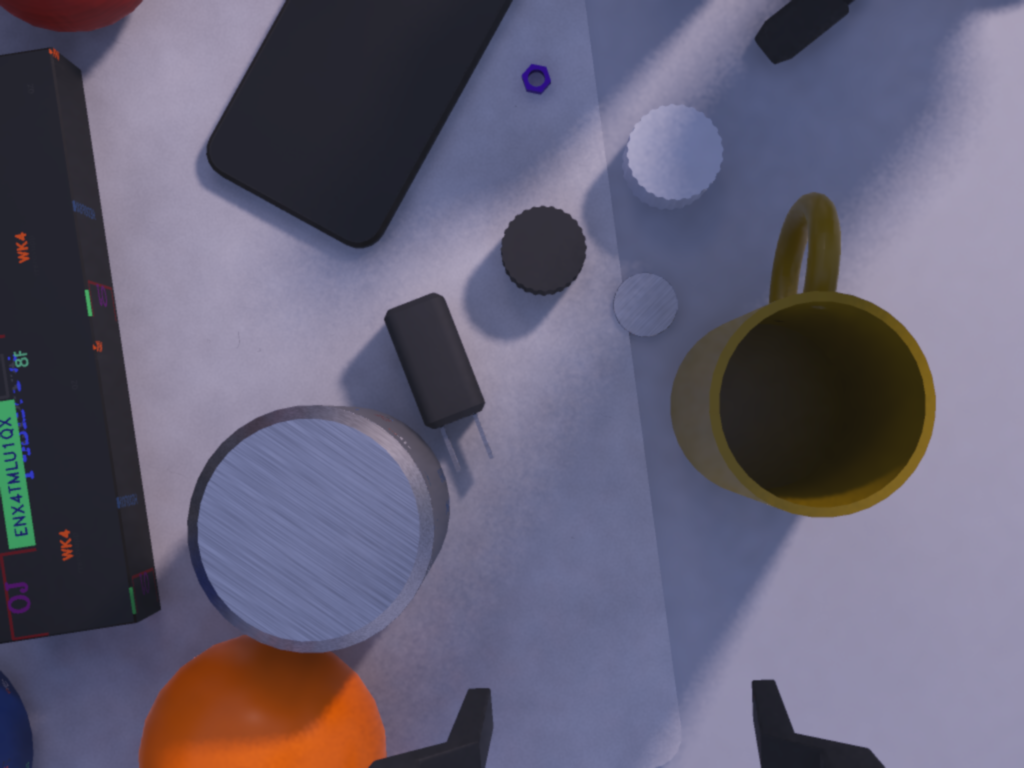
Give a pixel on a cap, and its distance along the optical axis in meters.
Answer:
(672,156), 0.533 meters

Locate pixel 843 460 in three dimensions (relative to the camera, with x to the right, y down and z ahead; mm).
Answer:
(115, 27, 523)

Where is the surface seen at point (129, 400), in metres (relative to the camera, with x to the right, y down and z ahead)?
(-0.141, 0.006, 0.555)

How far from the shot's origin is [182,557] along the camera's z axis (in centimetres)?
55.6

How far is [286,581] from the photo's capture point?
445 mm

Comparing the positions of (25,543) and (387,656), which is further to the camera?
(387,656)

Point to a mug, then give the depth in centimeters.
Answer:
[807, 387], 55.3 centimeters

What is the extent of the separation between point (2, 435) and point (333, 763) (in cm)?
16.2

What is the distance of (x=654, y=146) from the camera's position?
1.749 feet

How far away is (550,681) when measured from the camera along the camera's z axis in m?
0.554

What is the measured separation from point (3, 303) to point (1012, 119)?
1.216ft

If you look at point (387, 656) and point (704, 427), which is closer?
point (704, 427)

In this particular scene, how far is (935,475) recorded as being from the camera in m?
0.556

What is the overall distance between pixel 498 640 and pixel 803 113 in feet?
0.740

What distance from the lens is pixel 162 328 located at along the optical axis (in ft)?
1.829

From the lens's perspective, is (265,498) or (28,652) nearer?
(265,498)

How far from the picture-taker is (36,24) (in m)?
0.527

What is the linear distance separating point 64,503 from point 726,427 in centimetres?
23.7

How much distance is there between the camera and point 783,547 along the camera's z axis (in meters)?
0.556
